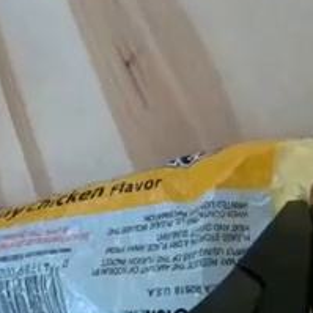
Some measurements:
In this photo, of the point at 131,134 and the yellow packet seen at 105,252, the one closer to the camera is the yellow packet seen at 105,252.
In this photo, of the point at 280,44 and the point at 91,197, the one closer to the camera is the point at 280,44.
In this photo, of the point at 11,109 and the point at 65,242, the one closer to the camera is the point at 65,242.
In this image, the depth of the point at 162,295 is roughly 5 in.
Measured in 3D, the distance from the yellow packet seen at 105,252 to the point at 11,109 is 3 in.
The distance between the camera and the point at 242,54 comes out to 5 in.
